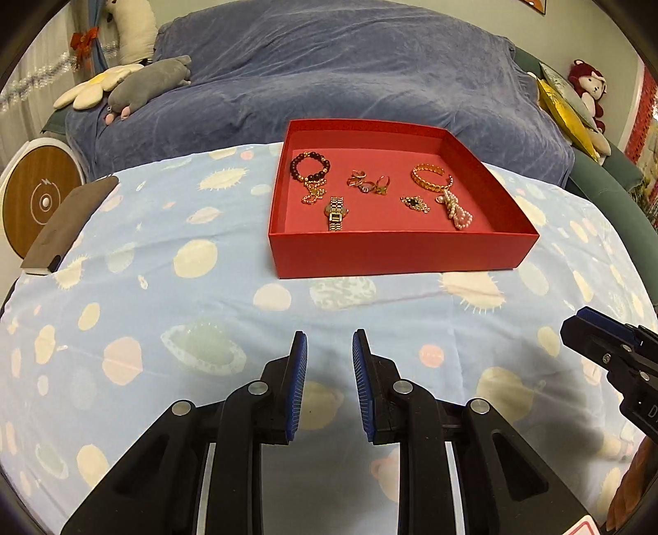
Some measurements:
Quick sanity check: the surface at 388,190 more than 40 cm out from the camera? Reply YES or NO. NO
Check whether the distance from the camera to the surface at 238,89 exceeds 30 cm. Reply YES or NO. YES
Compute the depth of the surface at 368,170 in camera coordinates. 31.0 cm
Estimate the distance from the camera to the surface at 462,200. 28.2 cm
